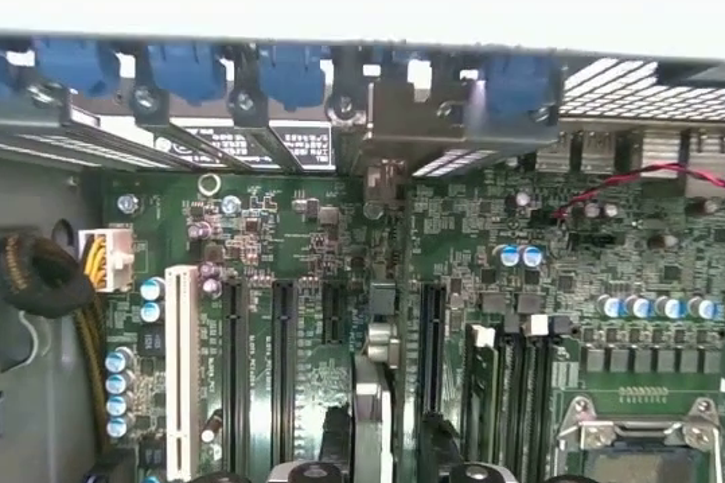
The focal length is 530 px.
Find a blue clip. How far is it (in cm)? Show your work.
Location: (188, 74)
Opposite edges: (151, 72), (225, 72)
Span in the image = 225 - 151 = 74 px
Physical span: about 1.3 cm
Distance from the camera = focal length * physical span / span in the image = 530 * 1.3 / 74 = 9.3 cm
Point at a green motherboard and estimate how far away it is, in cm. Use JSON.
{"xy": [310, 234], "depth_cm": 22.0}
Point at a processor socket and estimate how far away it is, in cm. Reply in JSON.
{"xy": [640, 456], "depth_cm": 23.1}
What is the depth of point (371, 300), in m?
0.173
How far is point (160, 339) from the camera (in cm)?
21.8
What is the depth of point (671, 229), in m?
0.225
